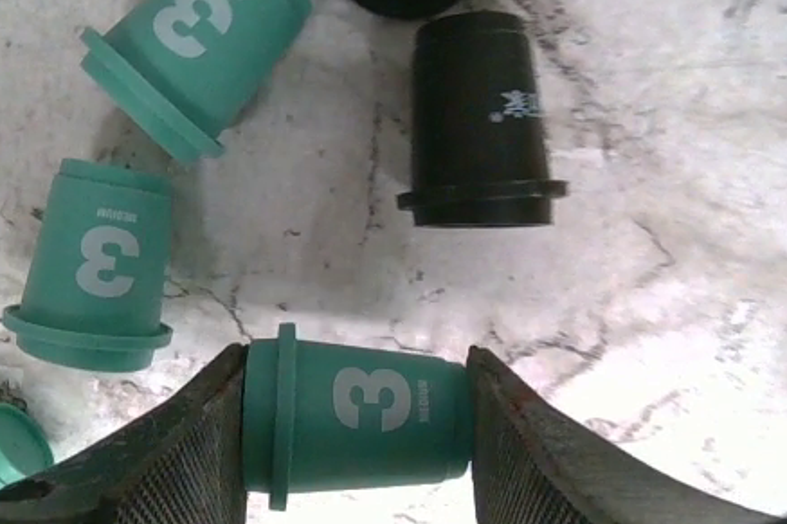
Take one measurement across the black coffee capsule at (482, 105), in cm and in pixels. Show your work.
Physical size ≈ 4.3 cm
Edges: (482, 13), (482, 225)
Size in pixels = 225 - 13 = 212 px
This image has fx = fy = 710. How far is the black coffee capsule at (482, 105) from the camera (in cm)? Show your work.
Depth = focal length * physical size / size in pixels = 710 * 4.3 / 212 = 14.4 cm
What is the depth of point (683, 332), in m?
0.18
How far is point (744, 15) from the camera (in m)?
0.16
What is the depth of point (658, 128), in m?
0.17
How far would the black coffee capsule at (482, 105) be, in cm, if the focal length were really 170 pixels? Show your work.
Depth = focal length * physical size / size in pixels = 170 * 4.3 / 212 = 3.4 cm
